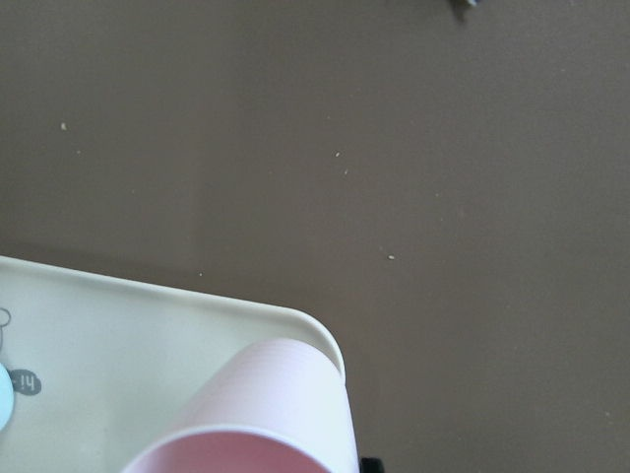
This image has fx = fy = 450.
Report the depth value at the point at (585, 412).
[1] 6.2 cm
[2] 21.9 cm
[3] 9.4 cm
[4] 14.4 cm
[2]

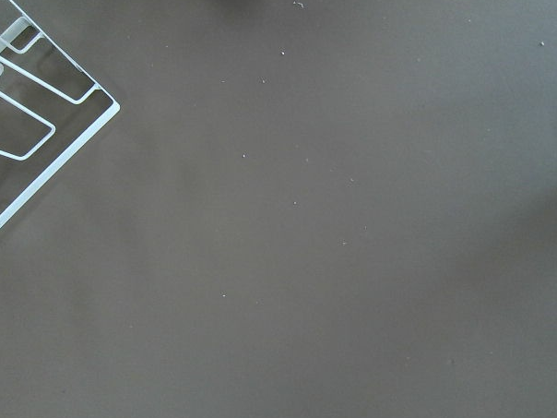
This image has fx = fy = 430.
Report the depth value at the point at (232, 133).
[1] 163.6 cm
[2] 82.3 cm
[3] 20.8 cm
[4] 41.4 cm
[4]

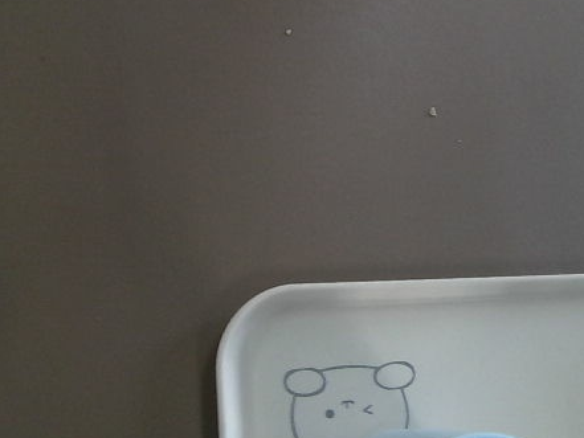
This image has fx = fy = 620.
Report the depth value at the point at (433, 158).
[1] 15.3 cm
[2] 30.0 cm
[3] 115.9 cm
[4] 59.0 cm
[2]

